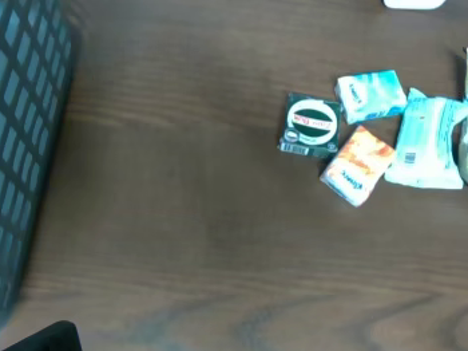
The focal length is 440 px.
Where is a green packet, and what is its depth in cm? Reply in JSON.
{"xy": [313, 119], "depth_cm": 48.1}
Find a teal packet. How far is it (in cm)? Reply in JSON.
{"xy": [369, 91], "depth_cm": 49.6}
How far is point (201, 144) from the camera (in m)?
0.48
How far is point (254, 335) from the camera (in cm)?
41.9
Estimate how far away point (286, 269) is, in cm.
44.5
